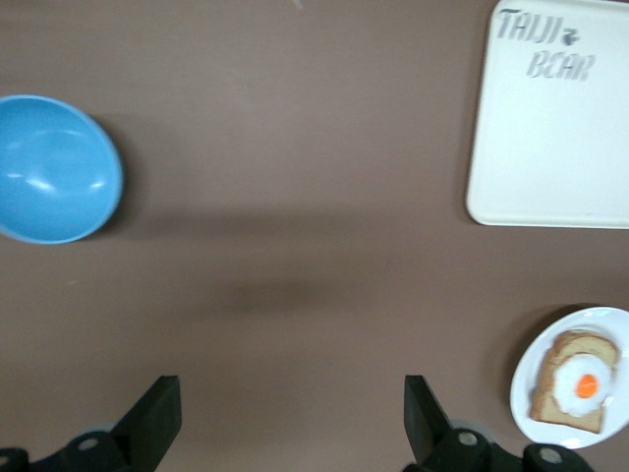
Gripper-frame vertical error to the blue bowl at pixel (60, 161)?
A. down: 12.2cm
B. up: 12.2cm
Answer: B.
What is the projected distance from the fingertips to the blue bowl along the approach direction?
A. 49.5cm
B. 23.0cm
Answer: B.
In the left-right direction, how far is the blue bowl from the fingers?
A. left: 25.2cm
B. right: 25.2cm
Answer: A.
